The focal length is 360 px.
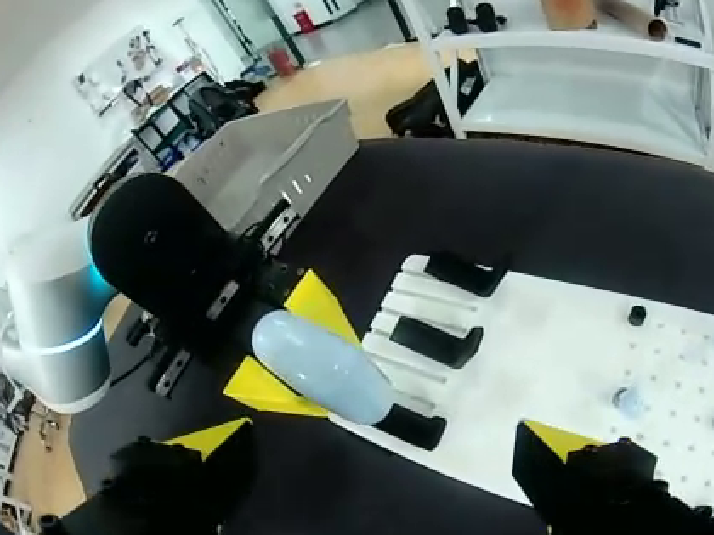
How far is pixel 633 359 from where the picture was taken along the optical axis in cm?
17.8

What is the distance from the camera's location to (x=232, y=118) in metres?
2.316

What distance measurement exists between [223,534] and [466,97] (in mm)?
1811

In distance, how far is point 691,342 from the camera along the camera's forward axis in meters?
0.160

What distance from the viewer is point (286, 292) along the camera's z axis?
16.2 cm

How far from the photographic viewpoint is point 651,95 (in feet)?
3.533

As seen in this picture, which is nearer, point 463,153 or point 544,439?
point 544,439

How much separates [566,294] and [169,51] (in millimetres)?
4542

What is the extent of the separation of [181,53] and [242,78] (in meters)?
0.873

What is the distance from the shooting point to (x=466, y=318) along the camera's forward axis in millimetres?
257

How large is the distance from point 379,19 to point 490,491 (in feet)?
13.292

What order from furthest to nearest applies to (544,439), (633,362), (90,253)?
(633,362), (90,253), (544,439)

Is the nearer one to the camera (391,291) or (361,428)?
(361,428)

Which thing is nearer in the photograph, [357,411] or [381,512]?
[357,411]

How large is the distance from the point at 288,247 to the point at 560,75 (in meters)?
1.717

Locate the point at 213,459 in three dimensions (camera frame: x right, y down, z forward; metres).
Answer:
(-0.038, 0.048, 0.078)

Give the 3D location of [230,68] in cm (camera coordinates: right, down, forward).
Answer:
(-159.5, -245.0, 373.5)

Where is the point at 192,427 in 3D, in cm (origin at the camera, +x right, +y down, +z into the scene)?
(-17.5, 15.9, 31.9)

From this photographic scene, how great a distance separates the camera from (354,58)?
3.252 m

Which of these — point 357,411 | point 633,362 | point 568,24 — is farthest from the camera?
point 568,24

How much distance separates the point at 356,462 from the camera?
22.9 centimetres

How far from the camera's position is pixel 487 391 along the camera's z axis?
216 mm

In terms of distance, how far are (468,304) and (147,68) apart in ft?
14.502
